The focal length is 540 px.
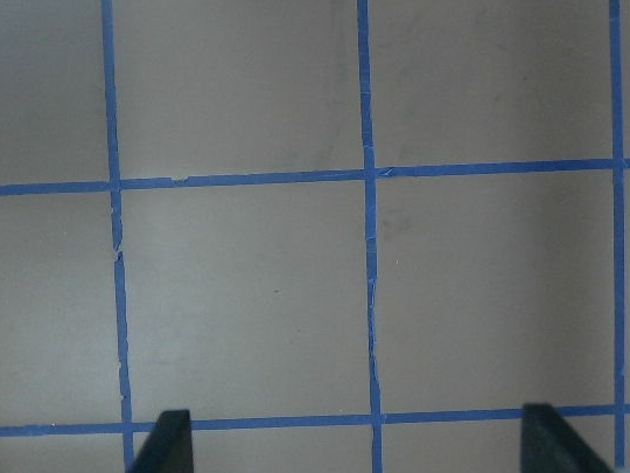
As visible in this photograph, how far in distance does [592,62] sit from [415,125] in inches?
6.90

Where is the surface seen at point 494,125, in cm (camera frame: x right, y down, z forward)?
(17.0, -10.5, 51.3)

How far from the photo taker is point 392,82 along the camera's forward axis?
51.0 cm

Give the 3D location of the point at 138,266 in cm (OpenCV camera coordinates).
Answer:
(-17.1, 2.9, 52.4)

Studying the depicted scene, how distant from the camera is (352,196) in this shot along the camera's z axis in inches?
20.40

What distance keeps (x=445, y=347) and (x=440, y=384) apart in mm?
37

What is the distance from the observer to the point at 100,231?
1.709 ft

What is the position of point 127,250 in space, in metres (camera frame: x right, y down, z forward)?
(-0.181, 0.013, 0.523)

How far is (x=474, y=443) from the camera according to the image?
0.536m

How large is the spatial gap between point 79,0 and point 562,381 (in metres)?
0.590

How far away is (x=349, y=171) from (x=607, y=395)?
0.333 m

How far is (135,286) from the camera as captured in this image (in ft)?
1.723

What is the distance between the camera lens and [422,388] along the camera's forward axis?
1.745ft

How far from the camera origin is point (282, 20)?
1.659ft

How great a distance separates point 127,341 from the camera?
1.736 feet

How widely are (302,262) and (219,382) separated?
14.3 centimetres

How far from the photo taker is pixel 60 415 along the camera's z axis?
0.534 metres

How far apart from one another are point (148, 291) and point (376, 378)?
23.7cm
